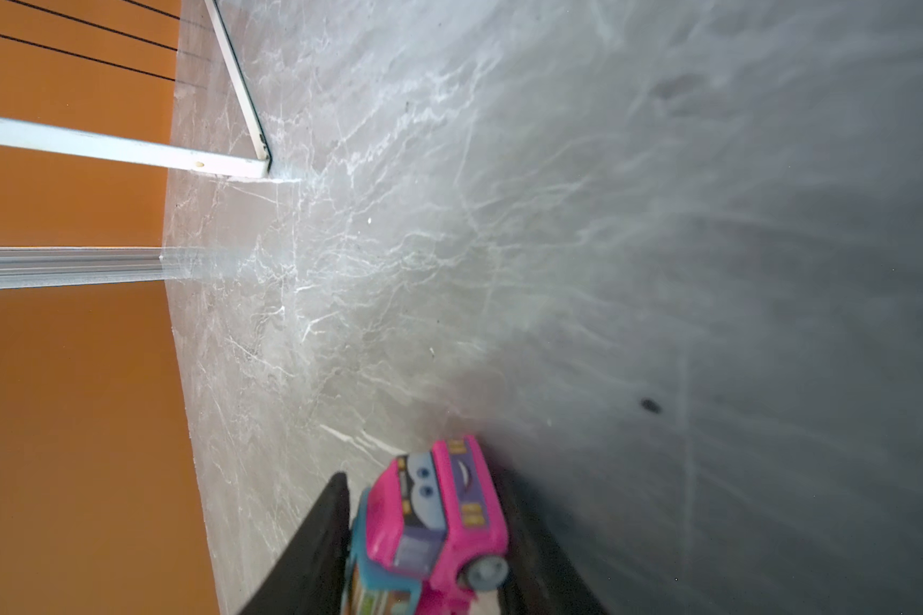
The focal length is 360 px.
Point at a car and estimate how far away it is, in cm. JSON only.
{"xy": [430, 524], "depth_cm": 7.0}
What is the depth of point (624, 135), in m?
0.069
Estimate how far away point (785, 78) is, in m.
0.053
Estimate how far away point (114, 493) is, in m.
0.485
